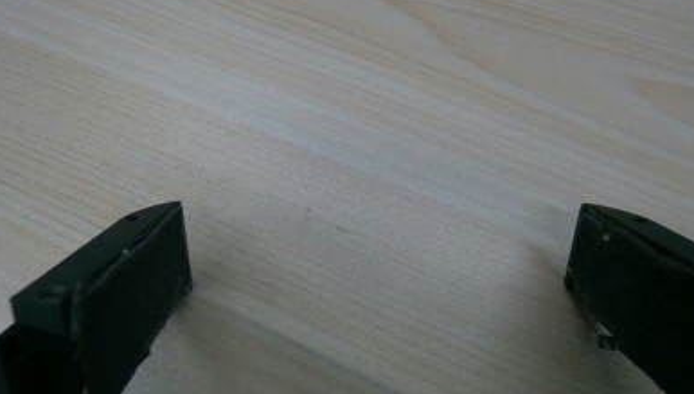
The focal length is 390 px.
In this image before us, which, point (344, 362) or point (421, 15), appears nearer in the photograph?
point (344, 362)

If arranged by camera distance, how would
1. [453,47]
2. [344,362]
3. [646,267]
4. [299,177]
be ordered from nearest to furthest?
[646,267], [344,362], [299,177], [453,47]

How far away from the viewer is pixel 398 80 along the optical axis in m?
0.125

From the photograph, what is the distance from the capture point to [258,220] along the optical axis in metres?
0.105

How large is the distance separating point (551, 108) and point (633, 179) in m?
0.030

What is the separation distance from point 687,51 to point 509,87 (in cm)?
6.5

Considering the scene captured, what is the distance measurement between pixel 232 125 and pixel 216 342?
0.062m

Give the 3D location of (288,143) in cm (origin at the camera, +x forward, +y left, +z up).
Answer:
(11.5, 1.7, 1.6)

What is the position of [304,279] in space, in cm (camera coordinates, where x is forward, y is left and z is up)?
(9.8, 1.1, -2.1)

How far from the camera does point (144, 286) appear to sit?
0.067 m

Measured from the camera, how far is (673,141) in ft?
0.380

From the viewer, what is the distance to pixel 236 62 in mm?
128

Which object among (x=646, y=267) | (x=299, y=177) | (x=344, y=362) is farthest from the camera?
(x=299, y=177)

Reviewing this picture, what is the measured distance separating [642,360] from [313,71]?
0.110 metres

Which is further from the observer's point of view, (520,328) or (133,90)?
(133,90)

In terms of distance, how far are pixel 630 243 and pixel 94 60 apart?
6.17 inches

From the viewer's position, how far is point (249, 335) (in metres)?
0.092

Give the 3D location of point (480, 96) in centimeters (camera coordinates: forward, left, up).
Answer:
(12.3, -4.2, 3.2)

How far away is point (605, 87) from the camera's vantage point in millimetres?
125

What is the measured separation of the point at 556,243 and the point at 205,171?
9.7 centimetres

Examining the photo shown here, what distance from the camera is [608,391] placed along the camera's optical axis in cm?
8.8

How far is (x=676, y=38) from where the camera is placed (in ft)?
0.438

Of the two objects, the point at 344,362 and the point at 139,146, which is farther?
the point at 139,146
